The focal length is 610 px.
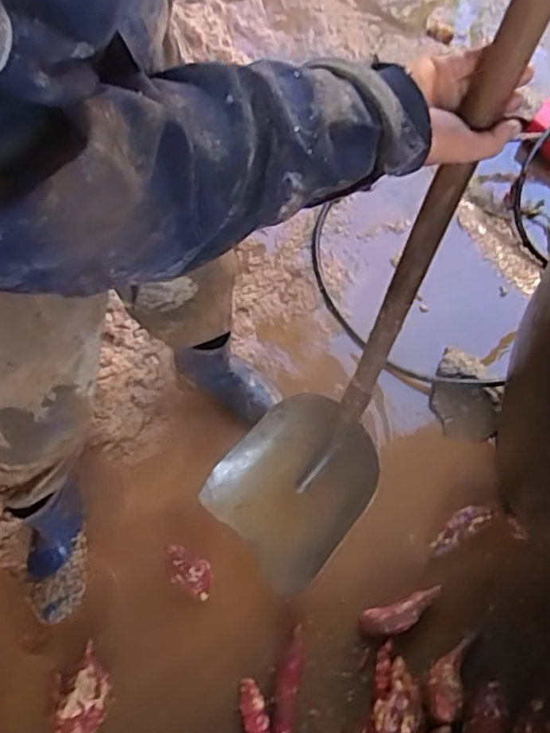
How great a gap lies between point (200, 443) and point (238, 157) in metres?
0.91

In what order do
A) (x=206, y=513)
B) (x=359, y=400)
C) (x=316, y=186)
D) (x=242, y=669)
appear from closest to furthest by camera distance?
(x=316, y=186)
(x=359, y=400)
(x=242, y=669)
(x=206, y=513)

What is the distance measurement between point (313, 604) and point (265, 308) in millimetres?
613

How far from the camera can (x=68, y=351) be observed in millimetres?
711

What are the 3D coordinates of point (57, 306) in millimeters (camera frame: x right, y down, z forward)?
(-218, -60, 649)

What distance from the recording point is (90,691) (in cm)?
103.2

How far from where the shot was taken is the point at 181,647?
111.3 centimetres

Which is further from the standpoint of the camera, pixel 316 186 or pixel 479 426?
pixel 479 426

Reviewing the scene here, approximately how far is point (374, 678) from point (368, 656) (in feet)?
0.13

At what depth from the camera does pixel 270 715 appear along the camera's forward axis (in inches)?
40.31

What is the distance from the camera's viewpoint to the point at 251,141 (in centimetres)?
37.7

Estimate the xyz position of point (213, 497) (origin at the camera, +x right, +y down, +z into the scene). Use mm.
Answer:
(-110, 241, 1137)

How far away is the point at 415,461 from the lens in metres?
1.24

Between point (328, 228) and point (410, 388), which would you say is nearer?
point (410, 388)

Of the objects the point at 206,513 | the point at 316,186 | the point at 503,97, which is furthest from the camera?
the point at 206,513

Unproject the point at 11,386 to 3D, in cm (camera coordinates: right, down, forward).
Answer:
(-27.4, 2.2, 67.5)

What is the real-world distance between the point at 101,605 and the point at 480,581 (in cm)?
71.1

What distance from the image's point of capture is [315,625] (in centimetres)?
111.7

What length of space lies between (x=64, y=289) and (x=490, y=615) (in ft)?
3.43

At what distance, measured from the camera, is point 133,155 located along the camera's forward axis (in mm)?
312

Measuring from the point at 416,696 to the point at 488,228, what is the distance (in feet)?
3.36

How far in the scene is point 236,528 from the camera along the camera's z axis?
1139 millimetres

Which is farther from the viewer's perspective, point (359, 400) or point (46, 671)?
point (46, 671)
